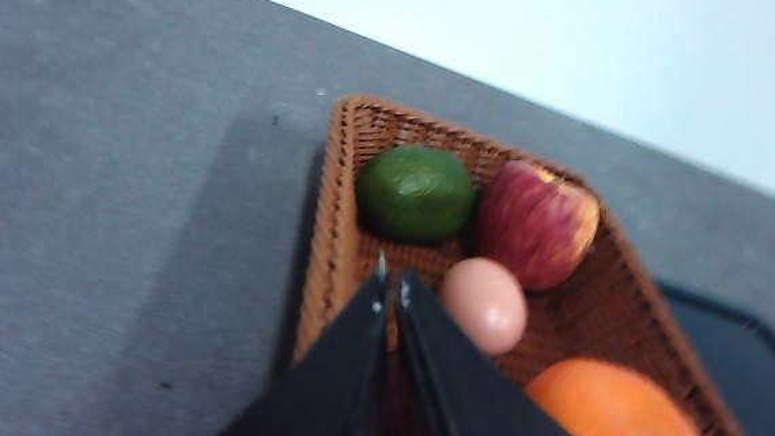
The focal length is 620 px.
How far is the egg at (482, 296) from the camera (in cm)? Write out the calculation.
Physical span ≈ 5.0 cm
Edge pixels: (455, 265), (518, 338)
Span in the image = √((518 − 455)² + (338 − 265)²) = 96 px
Depth = focal length × physical span ÷ span in the image = 620 × 5.0 ÷ 96 = 32.3 cm
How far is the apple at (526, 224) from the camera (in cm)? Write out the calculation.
Physical span ≈ 6.9 cm
Edge pixels: (480, 201), (585, 255)
Span in the image = √((585 − 480)² + (255 − 201)²) = 118 px
Depth = focal length × physical span ÷ span in the image = 620 × 6.9 ÷ 118 = 36.3 cm
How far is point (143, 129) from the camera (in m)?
0.397
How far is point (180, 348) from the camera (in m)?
0.269
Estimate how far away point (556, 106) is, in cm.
79.3
